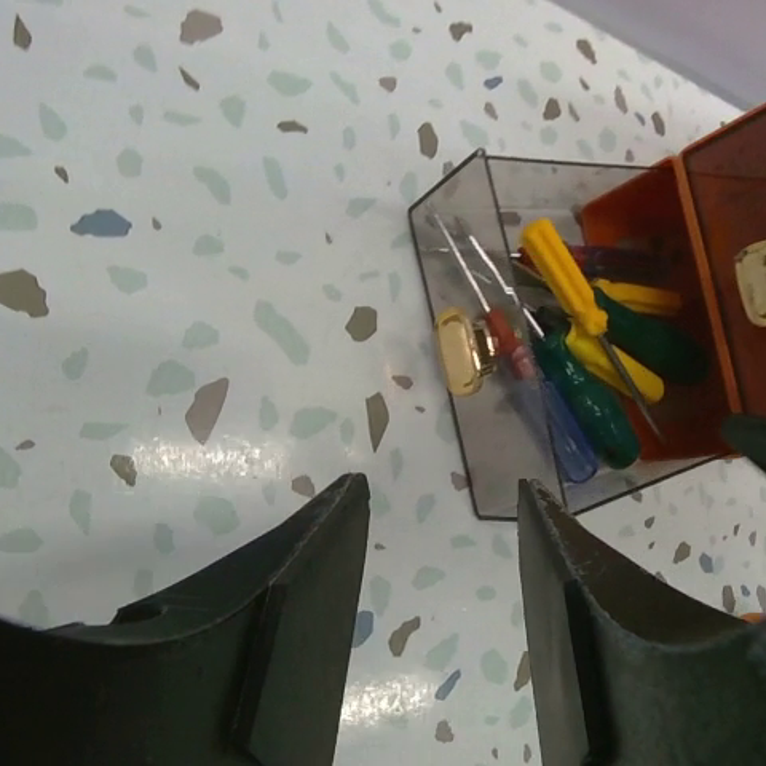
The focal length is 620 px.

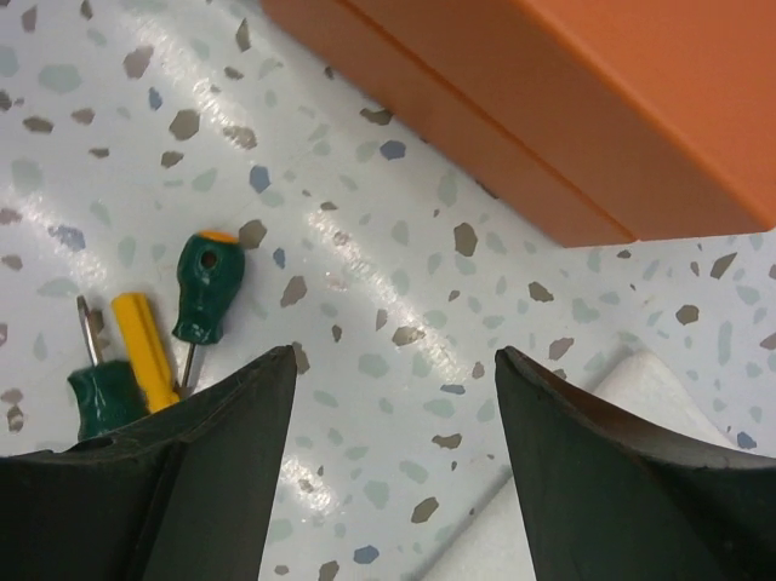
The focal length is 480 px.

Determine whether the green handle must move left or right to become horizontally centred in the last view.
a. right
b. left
a. right
